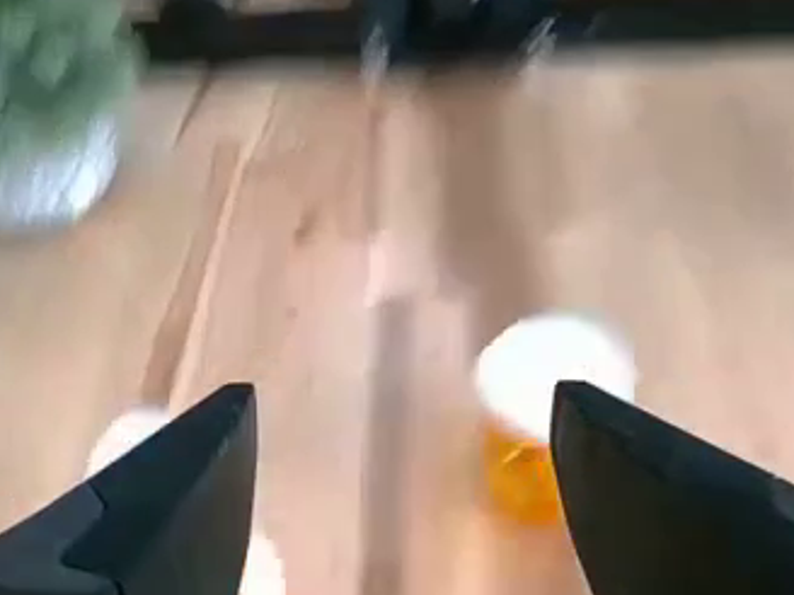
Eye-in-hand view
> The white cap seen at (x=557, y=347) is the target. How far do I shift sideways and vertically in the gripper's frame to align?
right 2.4 inches and down 2.3 inches
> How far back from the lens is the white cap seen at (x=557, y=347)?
~10.3 inches
